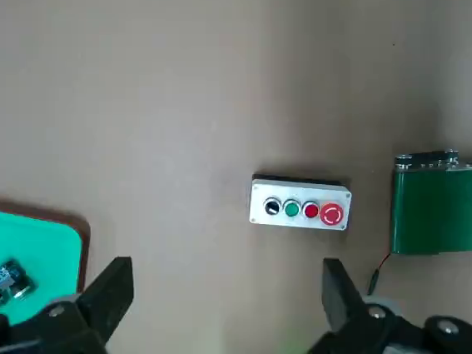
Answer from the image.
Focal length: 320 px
Tell me how far the end effector's fingertips are from the green button at pixel (292, 208). (Unit: inches)
15.7

what sideways move puts the gripper in line with the red button at pixel (331, 214)? (Unit: inches) Positive means right.
5.6

The red button at pixel (331, 214): still ahead of the fingertips after they advance 40 inches in the direction they face? (Y/N)
N

